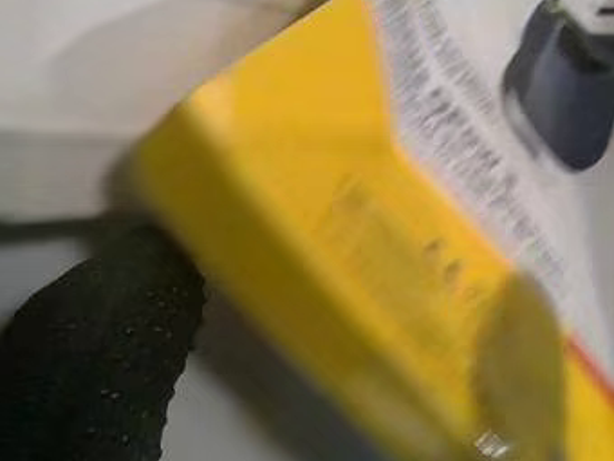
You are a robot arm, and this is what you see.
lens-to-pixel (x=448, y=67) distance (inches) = 5.0
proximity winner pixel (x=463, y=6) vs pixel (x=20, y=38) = pixel (x=20, y=38)
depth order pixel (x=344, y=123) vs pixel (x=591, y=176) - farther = pixel (x=591, y=176)
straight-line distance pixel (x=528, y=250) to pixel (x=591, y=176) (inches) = 1.8
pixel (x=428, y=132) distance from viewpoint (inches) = 4.5
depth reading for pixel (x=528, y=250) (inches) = 4.8
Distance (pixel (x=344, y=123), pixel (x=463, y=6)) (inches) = 2.2
